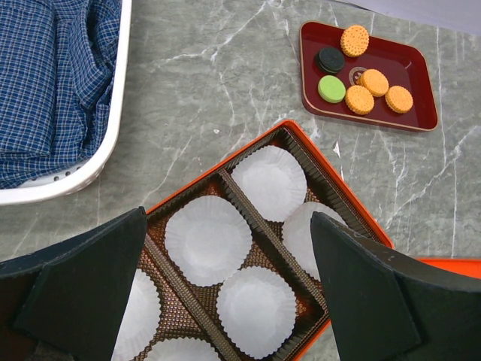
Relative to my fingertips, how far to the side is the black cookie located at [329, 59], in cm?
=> 14.2 centimeters right
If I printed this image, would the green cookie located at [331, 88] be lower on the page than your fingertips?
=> no
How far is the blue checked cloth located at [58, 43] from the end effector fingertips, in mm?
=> about 327 millimeters
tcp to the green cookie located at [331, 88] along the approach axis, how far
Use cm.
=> about 31.2 centimeters
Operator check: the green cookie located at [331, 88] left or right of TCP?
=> right
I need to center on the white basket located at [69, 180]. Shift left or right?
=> left
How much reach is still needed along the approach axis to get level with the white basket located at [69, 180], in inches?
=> about 2.8 inches
